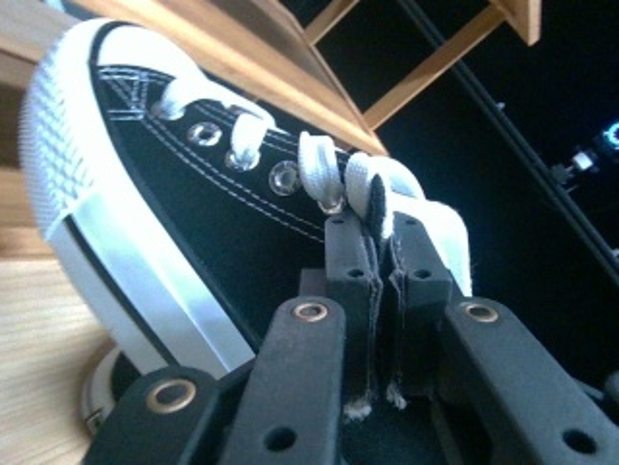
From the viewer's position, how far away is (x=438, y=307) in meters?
0.080

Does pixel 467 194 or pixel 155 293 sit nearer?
pixel 155 293

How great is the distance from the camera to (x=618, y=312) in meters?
1.045

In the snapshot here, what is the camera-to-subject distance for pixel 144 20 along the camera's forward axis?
0.632 ft

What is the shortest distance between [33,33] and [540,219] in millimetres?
1165

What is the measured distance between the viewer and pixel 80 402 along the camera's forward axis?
0.257 metres

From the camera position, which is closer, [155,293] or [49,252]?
[155,293]

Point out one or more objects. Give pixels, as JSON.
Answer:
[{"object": "laces", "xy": [356, 181]}, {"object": "sneaker", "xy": [163, 214]}]

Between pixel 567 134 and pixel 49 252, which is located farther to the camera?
pixel 567 134

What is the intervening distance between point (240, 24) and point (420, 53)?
3.695 ft

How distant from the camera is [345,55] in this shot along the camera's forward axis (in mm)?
1382

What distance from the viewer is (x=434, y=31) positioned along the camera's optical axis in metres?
1.255

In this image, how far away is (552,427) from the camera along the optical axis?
0.158 ft

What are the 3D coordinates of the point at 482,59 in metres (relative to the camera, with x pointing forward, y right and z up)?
(1.194, 0.507, 0.506)

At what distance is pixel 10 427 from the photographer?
22.4 cm

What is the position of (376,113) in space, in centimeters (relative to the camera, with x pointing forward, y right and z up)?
(46.1, 7.4, 13.2)

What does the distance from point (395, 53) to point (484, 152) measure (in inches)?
16.78

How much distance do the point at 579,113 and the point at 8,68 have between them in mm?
1238
